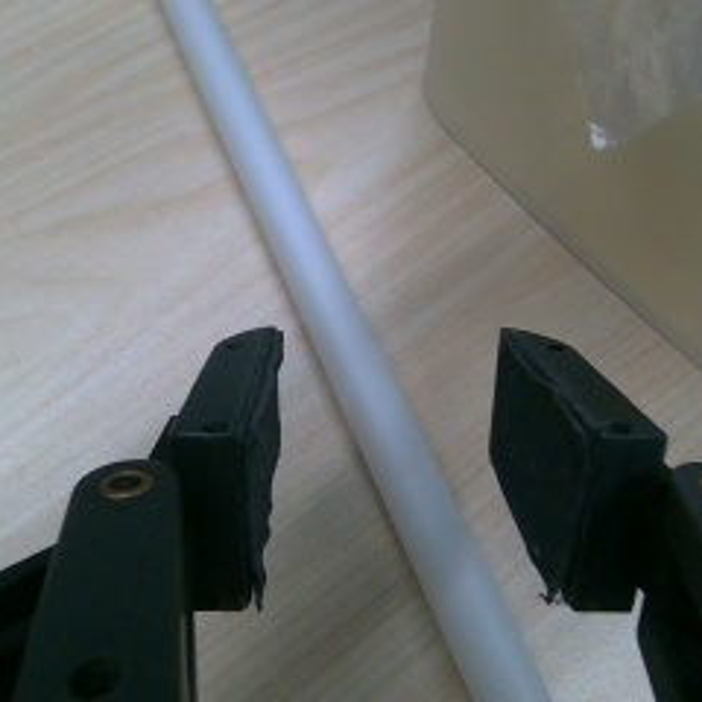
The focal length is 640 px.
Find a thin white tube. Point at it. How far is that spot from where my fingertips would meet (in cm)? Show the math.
Where the fingertips would meet: at (394, 387), depth ≈ 11.2 cm
Thin white tube: at (463, 595), depth ≈ 10.9 cm
Ahead = object depth − fingertip depth = 10.9 − 11.2 = -0.3 cm
Right of the fingertips ≈ 1.2 cm
Down from the fingertips ≈ 3.6 cm
Total distance = √(ahead² + right² + down²) = √((-0.3)² + 1.2² + 3.6²) = 3.8 cm
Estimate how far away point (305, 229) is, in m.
0.14
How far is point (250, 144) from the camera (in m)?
0.15
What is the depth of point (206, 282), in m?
0.14
